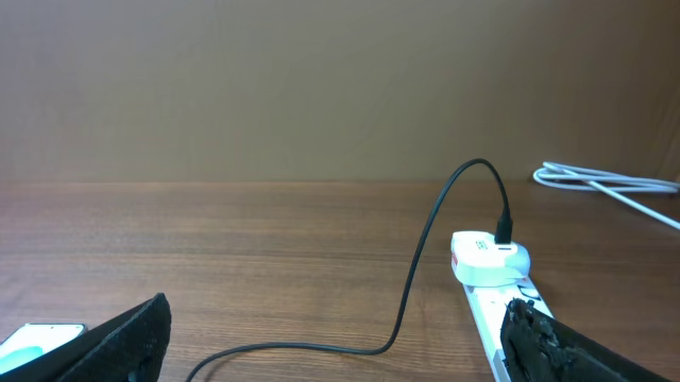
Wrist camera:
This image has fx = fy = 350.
Q1. how far do I still have to push forward to be even with the white plug at (490, 264)
In centimetres, please. Round it. Leave out the unit.
A1. 19

Q2. Right or left: which way to slide the gripper toward the white plug at (490, 264)?
A2. right

